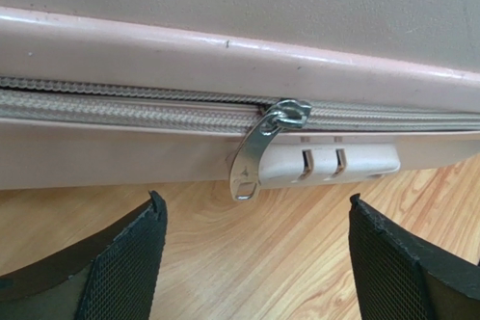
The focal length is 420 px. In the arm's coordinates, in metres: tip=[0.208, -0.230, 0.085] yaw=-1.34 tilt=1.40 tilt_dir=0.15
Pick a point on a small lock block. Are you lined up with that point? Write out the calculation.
Small lock block: pixel (330, 163)
Going straight down, the gripper lands at: (189, 262)
Offset right in the picture ≈ 0.030 m
Offset up in the picture ≈ 0.023 m
Picture right, in the arm's axes = (cos(yaw), sin(yaw)) = (cos(-1.34), sin(-1.34)) = (0.229, -0.973)
Picture up, in the arm's axes = (-sin(yaw), cos(yaw)) = (0.973, 0.229)
Move = offset right · picture right + offset up · picture up = 0.030 · (0.229, -0.973) + 0.023 · (0.973, 0.229) = (0.029, -0.024) m
Target = tip + move = (0.208, -0.230) + (0.029, -0.024) = (0.237, -0.254) m
Distance to move = √(0.029² + (-0.024)²) = 0.038 m
Lined up (within 0.02 m)? 0.038 ≥ 0.02, so no
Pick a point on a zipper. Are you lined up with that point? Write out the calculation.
Zipper: pixel (35, 101)
Going straight down, the gripper lands at: (189, 262)
Offset right in the picture ≈ -0.072 m
Offset up in the picture ≈ -0.003 m
Picture right, in the arm's axes = (cos(yaw), sin(yaw)) = (cos(-1.34), sin(-1.34)) = (0.229, -0.973)
Picture up, in the arm's axes = (-sin(yaw), cos(yaw)) = (0.973, 0.229)
Move = offset right · picture right + offset up · picture up = -0.072 · (0.229, -0.973) + (-0.003) · (0.973, 0.229) = (-0.019, 0.069) m
Target = tip + move = (0.208, -0.230) + (-0.019, 0.069) = (0.189, -0.161) m
Distance to move = √((-0.019)² + 0.069²) = 0.072 m
Lined up (within 0.02 m)? 0.072 ≥ 0.02, so no
